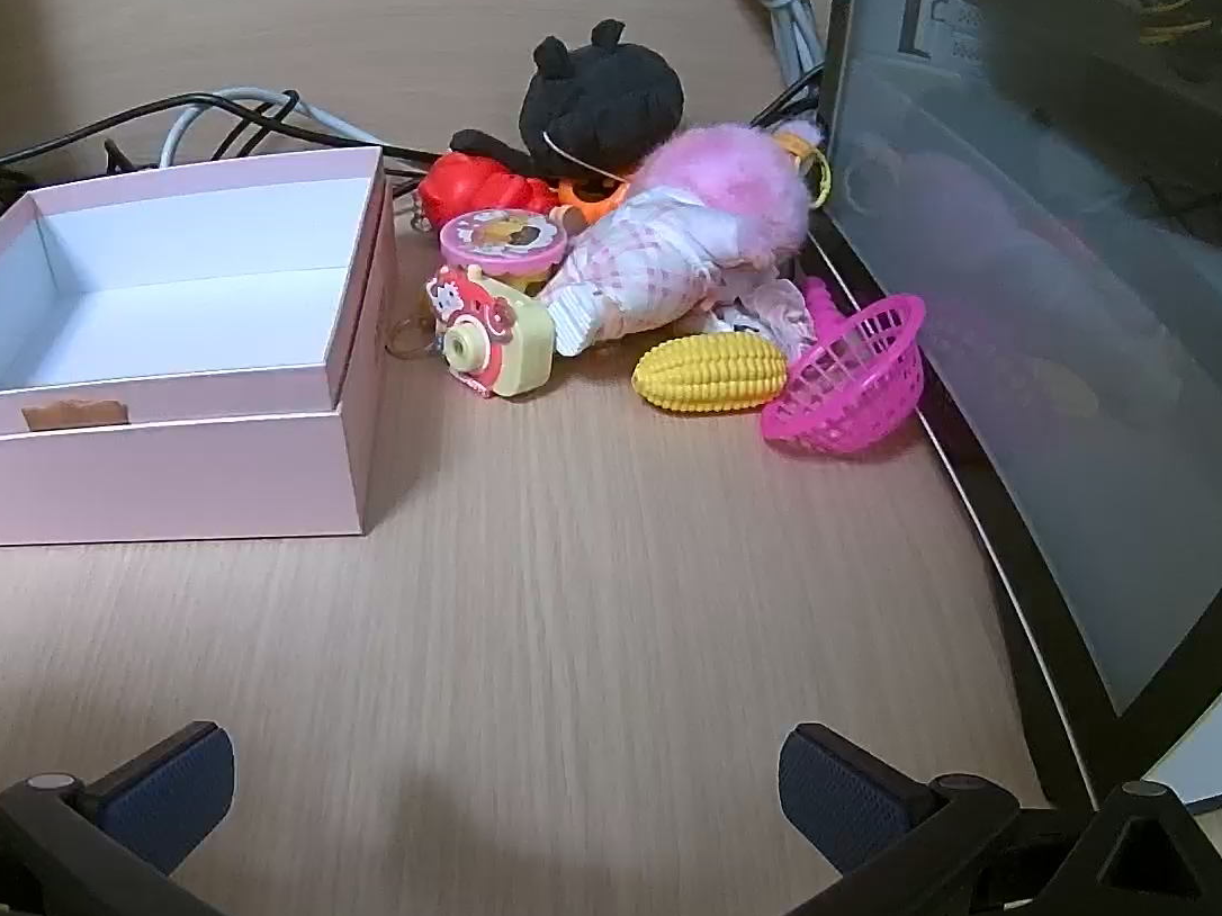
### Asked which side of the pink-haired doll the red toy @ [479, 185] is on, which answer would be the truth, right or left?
Left.

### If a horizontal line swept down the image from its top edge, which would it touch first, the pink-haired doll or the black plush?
The black plush.

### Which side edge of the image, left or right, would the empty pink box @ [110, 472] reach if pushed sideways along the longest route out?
Right.

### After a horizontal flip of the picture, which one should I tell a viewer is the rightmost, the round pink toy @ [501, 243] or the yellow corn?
The round pink toy.

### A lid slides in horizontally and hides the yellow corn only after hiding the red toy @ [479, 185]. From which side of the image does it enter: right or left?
Left.

